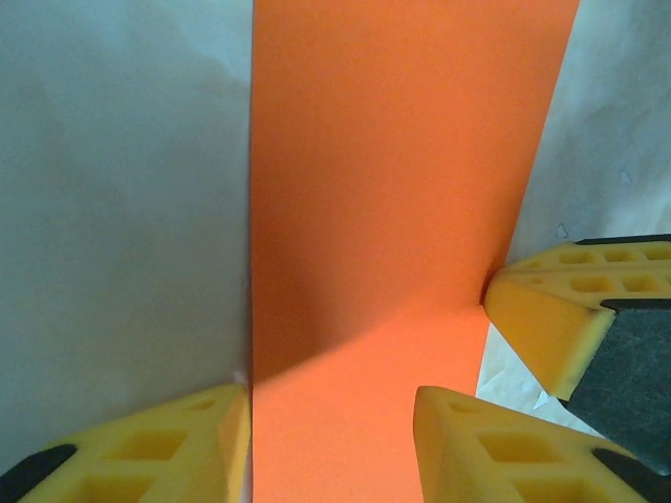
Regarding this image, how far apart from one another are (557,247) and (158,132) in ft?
0.456

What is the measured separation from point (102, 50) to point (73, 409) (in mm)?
61

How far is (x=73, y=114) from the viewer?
61 mm

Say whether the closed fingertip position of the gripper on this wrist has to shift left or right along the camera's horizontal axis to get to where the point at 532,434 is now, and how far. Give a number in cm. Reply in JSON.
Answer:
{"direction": "right", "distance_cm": 3.4}

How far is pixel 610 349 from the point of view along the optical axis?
0.110 meters

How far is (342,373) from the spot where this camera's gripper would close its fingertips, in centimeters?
2.1

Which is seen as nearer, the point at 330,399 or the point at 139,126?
the point at 139,126

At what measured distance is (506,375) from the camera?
17.9 cm

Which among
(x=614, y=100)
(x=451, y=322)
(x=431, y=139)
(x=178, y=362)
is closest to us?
(x=178, y=362)

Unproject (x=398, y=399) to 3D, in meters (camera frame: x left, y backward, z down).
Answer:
(-0.023, -0.135, 0.047)

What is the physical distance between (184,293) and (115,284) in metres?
0.012

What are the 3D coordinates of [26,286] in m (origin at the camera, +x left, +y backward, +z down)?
(0.047, -0.064, 0.005)

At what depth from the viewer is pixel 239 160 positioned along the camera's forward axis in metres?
0.078

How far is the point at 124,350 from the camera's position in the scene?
0.076m

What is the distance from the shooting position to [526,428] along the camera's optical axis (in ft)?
0.233

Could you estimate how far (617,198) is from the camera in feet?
0.623

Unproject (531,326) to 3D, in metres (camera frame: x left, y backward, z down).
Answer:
(-0.063, -0.127, 0.022)

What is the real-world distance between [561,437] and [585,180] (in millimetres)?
132

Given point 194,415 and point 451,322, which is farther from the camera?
point 451,322

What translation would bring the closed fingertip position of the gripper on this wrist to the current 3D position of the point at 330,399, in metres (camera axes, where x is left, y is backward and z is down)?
(0.000, -0.021, 0.006)

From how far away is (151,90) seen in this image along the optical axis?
2.58 inches

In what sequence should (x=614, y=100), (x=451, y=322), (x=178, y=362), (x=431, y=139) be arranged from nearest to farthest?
1. (x=178, y=362)
2. (x=431, y=139)
3. (x=451, y=322)
4. (x=614, y=100)

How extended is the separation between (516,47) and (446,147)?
1.43 inches

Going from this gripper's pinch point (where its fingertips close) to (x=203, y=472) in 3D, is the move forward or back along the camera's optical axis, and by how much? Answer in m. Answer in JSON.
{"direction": "back", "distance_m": 0.030}

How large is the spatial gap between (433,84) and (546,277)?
2.86 inches

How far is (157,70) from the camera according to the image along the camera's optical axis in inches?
2.57

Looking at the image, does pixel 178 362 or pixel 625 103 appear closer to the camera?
pixel 178 362
